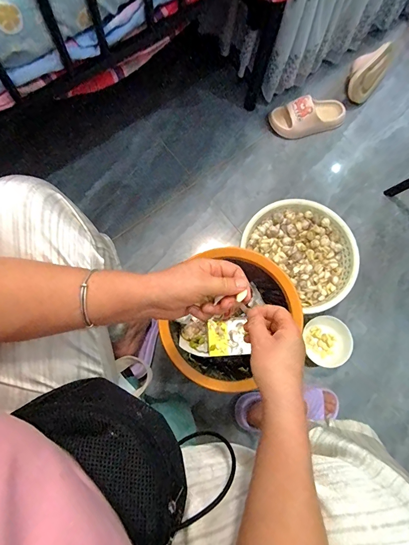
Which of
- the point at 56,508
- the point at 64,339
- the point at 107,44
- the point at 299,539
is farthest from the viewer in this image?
the point at 107,44

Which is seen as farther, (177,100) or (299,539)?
(177,100)

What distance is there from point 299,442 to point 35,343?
331 mm

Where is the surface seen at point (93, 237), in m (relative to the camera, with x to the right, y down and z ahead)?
(-0.163, -0.052, 0.476)

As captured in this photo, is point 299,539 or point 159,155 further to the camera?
point 159,155

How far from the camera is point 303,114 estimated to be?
0.958 meters

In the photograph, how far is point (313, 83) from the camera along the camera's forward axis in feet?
3.479

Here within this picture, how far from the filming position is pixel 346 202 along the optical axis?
3.108ft

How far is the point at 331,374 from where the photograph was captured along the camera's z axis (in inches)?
31.88

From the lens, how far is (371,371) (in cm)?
82.6

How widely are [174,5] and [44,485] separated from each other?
712 mm

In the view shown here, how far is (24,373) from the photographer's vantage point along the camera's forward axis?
40.6 centimetres

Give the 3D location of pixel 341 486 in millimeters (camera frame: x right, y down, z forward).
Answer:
(149, 233, 351)

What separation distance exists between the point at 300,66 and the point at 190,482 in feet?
3.390

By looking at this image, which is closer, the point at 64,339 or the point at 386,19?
the point at 64,339

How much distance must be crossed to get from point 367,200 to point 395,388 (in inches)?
20.64

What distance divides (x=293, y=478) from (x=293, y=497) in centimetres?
1.6

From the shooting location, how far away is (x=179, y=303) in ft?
1.212

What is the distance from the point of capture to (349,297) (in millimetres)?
857

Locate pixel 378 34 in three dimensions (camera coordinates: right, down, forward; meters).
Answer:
(0.588, -0.804, 1.088)

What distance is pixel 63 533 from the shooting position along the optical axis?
0.725ft

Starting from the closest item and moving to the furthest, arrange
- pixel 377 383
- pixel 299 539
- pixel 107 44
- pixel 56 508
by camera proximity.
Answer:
pixel 56 508 → pixel 299 539 → pixel 107 44 → pixel 377 383

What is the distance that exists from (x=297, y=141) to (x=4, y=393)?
0.979 meters
